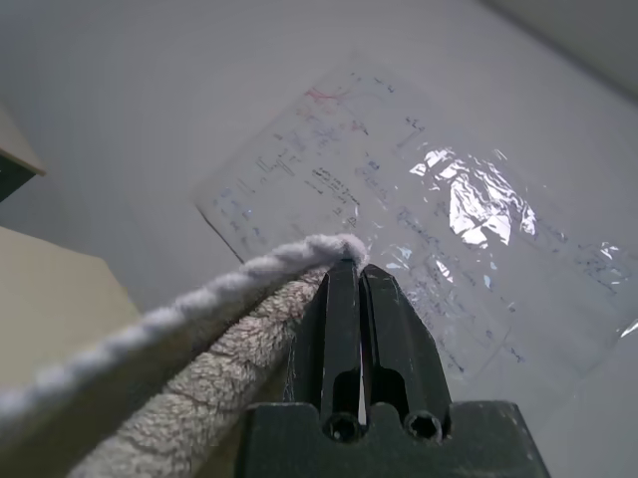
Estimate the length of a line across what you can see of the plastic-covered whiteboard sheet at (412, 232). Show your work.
Actual size ≈ 132.7 cm
Edge pixels: (266, 127), (595, 365)
Apparent size = √((595 − 266)² + (365 − 127)²) = 406 px
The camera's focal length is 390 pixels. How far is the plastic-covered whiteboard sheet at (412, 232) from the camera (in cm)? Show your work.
Distance = focal length × actual size ÷ apparent size = 390 × 132.7 ÷ 406 = 127.5 cm
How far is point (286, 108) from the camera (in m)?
1.507
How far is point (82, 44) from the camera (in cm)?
169.9
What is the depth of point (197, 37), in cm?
163.7
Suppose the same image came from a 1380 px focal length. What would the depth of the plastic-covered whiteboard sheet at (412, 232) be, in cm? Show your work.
Distance = focal length × actual size ÷ apparent size = 1380 × 132.7 ÷ 406 = 451.0 cm
